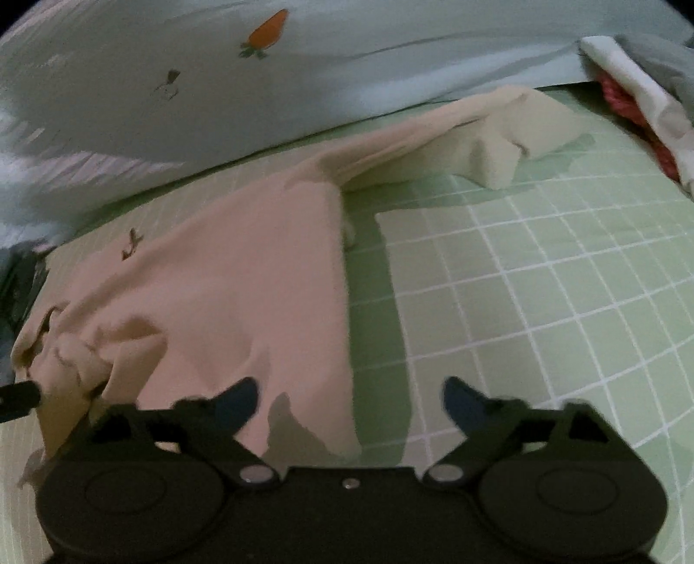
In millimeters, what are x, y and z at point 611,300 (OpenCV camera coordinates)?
(184, 1, 177)

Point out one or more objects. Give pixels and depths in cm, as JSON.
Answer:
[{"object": "sheet", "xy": [542, 282], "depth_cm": 19.9}]

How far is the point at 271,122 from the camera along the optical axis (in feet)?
1.057

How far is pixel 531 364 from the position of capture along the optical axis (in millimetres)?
170

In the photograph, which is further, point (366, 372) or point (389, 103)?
point (389, 103)

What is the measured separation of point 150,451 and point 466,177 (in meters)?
0.312

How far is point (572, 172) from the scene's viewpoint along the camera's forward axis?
26.1 centimetres

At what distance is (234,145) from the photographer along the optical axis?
33.6 cm

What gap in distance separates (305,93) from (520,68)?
29.5 centimetres

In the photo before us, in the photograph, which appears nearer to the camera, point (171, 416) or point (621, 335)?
point (171, 416)

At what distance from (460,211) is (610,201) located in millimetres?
161

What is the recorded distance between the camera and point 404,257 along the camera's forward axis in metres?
0.240

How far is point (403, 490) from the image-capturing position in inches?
1.99

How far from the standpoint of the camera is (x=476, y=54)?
11.53 inches

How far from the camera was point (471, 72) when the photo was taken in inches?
12.47

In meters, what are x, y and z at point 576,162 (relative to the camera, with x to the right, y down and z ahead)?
(0.246, -0.150, 0.270)

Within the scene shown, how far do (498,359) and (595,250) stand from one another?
0.134 m

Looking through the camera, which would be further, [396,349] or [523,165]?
[523,165]
